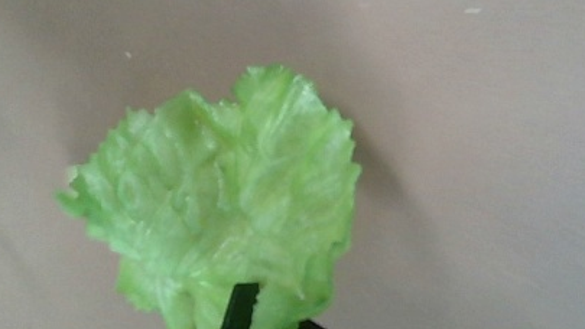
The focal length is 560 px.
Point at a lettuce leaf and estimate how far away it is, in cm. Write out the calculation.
Pixel: (213, 196)
Edge pixels: (165, 318), (351, 161)
Apparent size = sqrt((351 - 165)**2 + (318 - 161)**2) = 243 px
Physical size ~ 6.7 cm
Distance from the camera = focal length * physical size / apparent size = 560 * 6.7 / 243 = 15.4 cm
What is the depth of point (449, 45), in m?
0.190
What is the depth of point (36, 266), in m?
0.254
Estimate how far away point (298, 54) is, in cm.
20.3
